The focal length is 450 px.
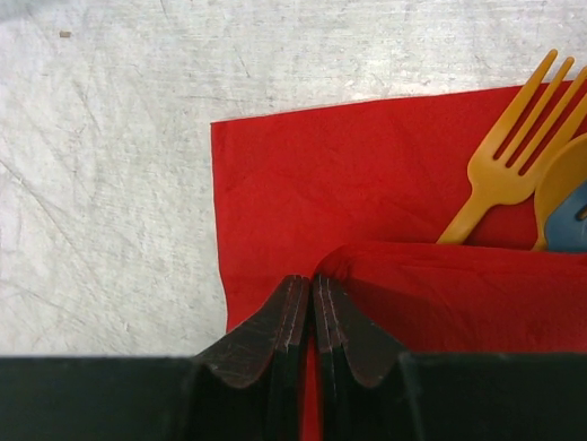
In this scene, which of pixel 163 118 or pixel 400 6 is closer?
pixel 400 6

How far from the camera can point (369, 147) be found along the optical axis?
0.548ft

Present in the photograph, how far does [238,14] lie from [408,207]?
0.112m

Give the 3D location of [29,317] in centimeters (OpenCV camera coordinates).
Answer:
(-18.7, 6.9, 32.0)

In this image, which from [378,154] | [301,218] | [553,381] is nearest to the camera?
[553,381]

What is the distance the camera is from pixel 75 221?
27.7 cm

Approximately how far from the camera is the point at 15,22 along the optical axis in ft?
0.922

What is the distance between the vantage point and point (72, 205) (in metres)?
0.276

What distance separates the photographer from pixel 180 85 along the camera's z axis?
0.711 ft

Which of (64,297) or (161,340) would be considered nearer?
(161,340)

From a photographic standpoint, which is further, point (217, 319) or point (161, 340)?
point (161, 340)

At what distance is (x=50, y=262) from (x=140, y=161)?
0.115 meters

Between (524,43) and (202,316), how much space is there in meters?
0.185

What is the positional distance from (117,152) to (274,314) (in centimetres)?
18.1

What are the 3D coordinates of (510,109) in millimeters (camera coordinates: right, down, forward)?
(69, -35, 137)

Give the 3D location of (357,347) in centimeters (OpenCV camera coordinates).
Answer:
(1.2, 2.4, 8.3)

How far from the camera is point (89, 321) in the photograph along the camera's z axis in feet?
0.929

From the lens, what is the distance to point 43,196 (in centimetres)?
29.1

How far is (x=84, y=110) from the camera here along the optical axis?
25.7 centimetres

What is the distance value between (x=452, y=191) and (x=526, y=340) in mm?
53

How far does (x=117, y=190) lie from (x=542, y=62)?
0.213 metres

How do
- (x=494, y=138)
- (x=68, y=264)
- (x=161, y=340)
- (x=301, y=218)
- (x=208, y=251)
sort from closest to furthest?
(x=494, y=138), (x=301, y=218), (x=208, y=251), (x=161, y=340), (x=68, y=264)

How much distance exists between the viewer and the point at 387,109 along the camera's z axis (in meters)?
0.163
